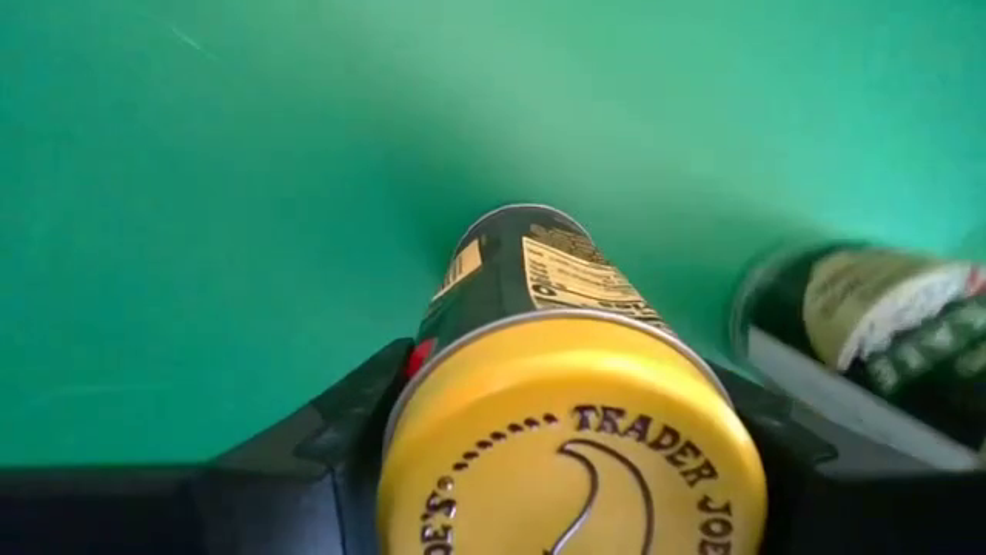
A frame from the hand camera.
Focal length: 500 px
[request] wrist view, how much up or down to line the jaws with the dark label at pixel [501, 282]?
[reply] up 26 mm
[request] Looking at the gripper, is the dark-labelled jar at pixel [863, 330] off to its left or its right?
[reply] right
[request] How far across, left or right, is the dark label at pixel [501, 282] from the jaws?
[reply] left 9 mm
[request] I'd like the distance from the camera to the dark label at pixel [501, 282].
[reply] approx. 83 mm
